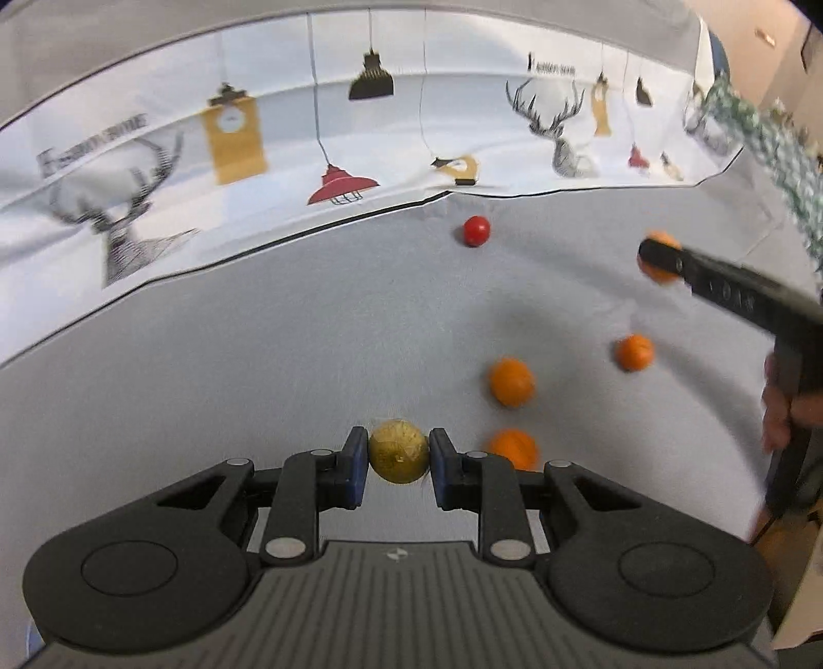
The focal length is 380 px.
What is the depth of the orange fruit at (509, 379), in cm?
29.5
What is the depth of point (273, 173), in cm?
38.2
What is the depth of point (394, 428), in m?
0.13
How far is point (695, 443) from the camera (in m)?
0.29
